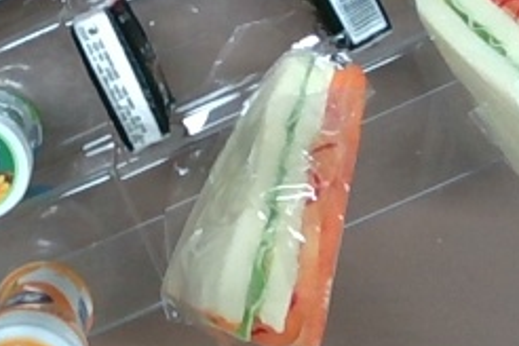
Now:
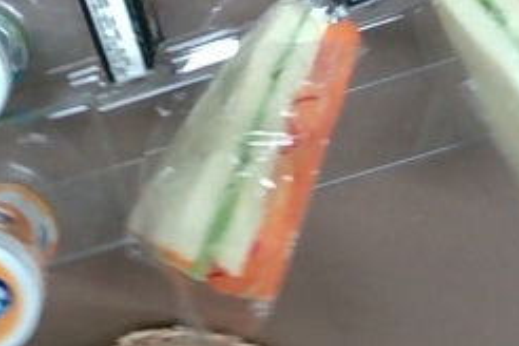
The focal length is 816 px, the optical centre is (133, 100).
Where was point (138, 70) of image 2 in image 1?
[154, 136]
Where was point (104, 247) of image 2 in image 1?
[141, 312]
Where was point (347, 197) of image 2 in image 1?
[368, 229]
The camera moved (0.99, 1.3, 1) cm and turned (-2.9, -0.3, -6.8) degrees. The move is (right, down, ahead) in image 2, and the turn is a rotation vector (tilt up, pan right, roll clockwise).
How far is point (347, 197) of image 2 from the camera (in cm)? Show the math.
Match in image 1: (368, 229)
Lens distortion: small
With the camera's turn undone = (368, 229) rotated by (2.9, 0.3, 6.8) degrees = (356, 214)
Disparity in y = 214 - 197 = 17 px
Pixels from centre = 214 - 100 = 114 px
Depth = (focal length · move down - pixels from centre · move ahead) / disparity = (816 · 1.3 - 114 · 1) / 17 = (1060.8 - 114) / 17 = 946.8 / 17 = 55.7 cm
